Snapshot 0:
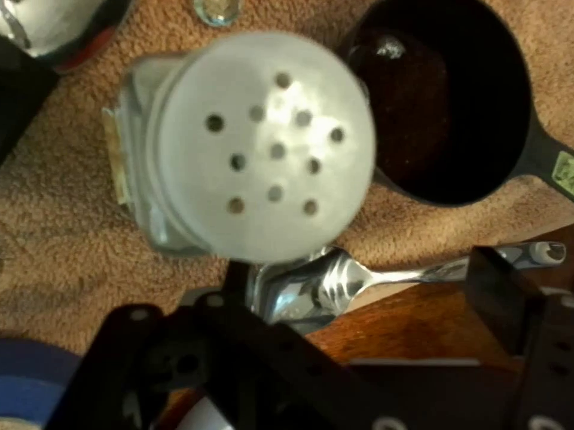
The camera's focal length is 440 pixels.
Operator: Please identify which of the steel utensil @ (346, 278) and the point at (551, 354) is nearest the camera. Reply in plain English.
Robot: Weighing the steel utensil @ (346, 278) against the point at (551, 354) for camera distance, the nearer is the point at (551, 354).
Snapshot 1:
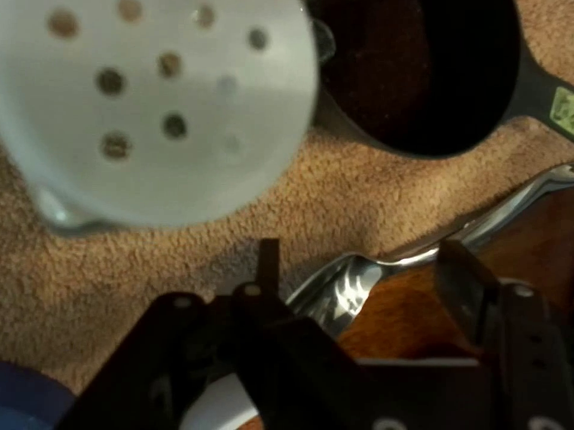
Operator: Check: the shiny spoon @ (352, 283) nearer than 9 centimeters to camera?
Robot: no
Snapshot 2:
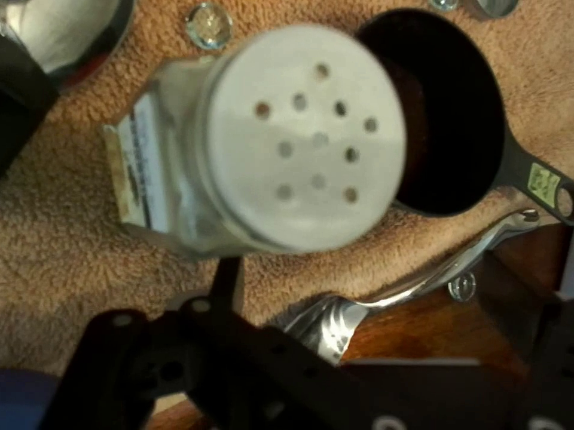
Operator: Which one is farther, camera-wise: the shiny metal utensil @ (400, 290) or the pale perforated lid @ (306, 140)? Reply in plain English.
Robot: Checking the shiny metal utensil @ (400, 290) against the pale perforated lid @ (306, 140), the farther from the camera turns out to be the shiny metal utensil.
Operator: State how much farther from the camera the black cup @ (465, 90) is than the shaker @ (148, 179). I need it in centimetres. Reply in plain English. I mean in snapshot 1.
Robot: From the camera, the black cup @ (465, 90) is more distant than the shaker @ (148, 179) by 12.8 centimeters.
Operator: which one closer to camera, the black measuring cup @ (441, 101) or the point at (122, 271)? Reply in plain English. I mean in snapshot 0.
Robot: Between the black measuring cup @ (441, 101) and the point at (122, 271), the lens is nearest to the point at (122, 271).
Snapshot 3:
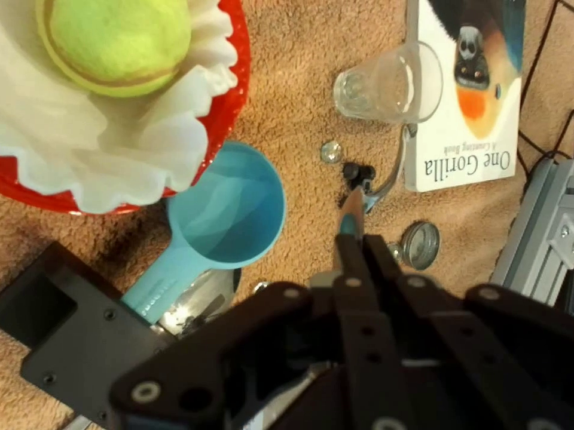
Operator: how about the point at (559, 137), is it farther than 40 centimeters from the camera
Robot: yes
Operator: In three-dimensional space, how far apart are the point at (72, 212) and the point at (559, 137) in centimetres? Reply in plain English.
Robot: The real-world distance between the point at (72, 212) and the point at (559, 137) is approximately 56.6 centimeters.
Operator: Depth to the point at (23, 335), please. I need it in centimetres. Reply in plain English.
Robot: From the viewpoint of this photo, the point at (23, 335) is 20.8 centimeters away.
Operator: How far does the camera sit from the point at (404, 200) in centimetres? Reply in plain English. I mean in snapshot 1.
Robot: From the lens, the point at (404, 200) is about 19.6 centimeters away.
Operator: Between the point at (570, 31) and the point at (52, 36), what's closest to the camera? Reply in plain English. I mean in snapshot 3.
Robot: Between the point at (570, 31) and the point at (52, 36), the lens is nearest to the point at (52, 36).
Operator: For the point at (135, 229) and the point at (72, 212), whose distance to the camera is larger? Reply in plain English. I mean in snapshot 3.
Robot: Of the two, the point at (135, 229) and the point at (72, 212), the farther is the point at (135, 229).
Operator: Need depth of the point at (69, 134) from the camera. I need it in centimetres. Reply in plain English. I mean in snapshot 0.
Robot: The distance from the camera to the point at (69, 134) is 15.2 centimeters.
